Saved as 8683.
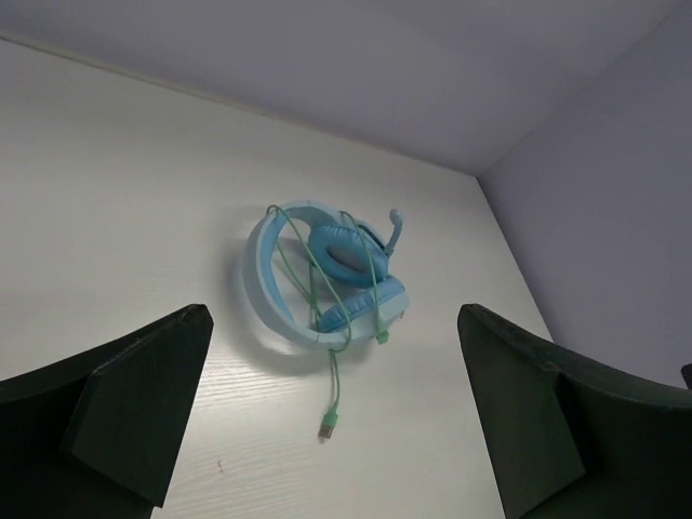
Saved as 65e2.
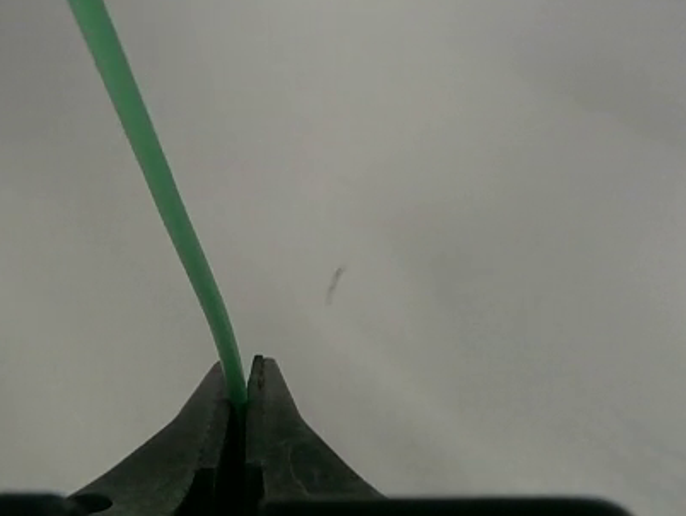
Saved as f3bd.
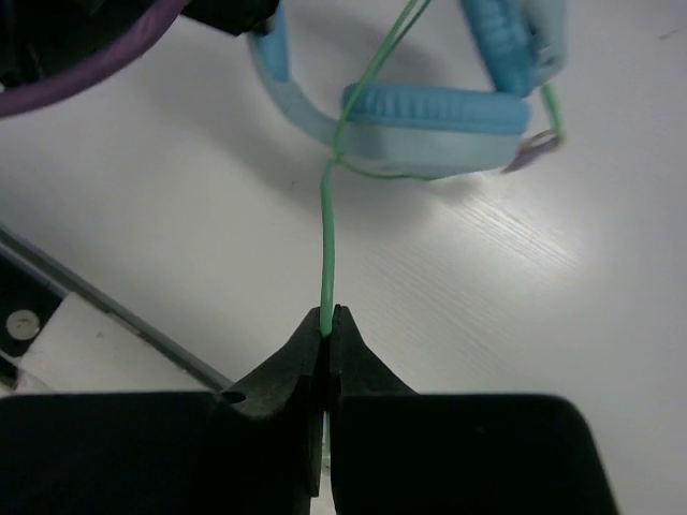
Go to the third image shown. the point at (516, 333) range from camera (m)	0.402
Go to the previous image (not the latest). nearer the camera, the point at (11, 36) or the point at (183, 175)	point at (183, 175)
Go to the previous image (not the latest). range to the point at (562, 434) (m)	0.212
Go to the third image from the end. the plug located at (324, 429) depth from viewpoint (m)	0.458
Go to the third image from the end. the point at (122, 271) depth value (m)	0.425
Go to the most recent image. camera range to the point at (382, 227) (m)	0.403
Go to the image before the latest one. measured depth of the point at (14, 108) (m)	0.331
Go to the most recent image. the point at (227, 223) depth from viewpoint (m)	0.403
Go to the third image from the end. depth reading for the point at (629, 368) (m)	0.719
